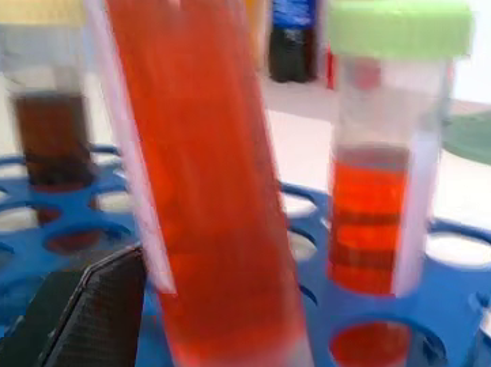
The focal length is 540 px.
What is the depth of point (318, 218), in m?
0.20
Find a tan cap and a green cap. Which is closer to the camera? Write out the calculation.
Tan cap: pixel (7, 4), depth ≈ 18.2 cm
Green cap: pixel (370, 26), depth ≈ 12.0 cm
Depths: 12.0 < 18.2
Answer: green cap
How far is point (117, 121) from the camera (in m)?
0.09
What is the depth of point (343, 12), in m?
0.12
